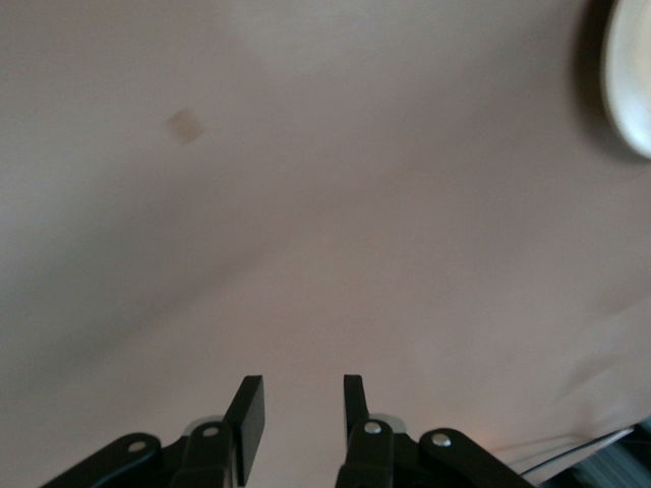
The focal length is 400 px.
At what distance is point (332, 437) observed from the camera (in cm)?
61.0

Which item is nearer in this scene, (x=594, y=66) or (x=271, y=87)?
(x=271, y=87)

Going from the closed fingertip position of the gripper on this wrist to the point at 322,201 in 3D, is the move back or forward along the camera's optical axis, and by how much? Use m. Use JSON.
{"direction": "forward", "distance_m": 0.301}

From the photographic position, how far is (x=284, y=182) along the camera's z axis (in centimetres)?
44.6

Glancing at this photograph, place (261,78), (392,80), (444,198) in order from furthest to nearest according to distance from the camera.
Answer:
(444,198) > (392,80) > (261,78)

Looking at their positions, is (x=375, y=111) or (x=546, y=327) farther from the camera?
(x=546, y=327)

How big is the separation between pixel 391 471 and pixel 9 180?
1.498ft

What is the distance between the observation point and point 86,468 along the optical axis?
0.100 m

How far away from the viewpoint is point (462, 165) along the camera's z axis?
487 millimetres

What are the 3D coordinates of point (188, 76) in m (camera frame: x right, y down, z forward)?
(-0.138, -0.170, 0.387)

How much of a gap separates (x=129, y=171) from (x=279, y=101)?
0.172 m

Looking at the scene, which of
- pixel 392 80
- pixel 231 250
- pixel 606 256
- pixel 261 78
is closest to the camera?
pixel 261 78

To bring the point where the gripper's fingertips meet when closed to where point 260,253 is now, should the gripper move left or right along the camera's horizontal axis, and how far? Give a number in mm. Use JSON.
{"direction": "left", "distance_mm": 71}

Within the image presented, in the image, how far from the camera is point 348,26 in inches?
15.83

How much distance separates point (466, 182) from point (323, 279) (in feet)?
0.714

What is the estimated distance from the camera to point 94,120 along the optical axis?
38.3cm

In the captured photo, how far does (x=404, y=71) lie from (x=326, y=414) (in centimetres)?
47.8

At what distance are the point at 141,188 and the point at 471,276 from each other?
43.4cm

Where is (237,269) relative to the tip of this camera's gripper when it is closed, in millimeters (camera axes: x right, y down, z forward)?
(-99, -37, 308)

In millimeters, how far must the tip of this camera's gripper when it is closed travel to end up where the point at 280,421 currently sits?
457

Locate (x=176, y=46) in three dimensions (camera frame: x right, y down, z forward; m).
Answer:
(-0.146, -0.195, 0.376)

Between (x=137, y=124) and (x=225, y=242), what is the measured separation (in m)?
0.152

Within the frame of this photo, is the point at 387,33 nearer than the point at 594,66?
Yes

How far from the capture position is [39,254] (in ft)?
1.372

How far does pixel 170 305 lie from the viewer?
47.1 cm

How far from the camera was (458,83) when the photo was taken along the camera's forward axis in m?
0.448

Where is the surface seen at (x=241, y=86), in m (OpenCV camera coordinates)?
(-0.089, -0.165, 0.401)
